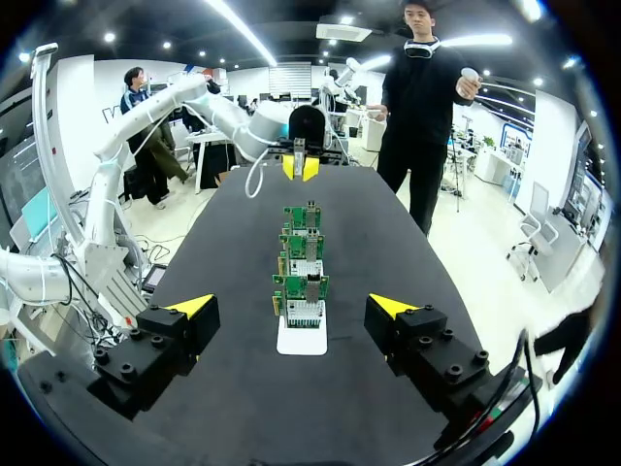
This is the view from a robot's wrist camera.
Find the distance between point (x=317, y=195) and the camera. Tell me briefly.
Around 68.8 centimeters.
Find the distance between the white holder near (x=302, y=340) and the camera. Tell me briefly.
Around 29.8 centimeters.
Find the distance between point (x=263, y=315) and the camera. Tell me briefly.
Around 34.0 centimeters.
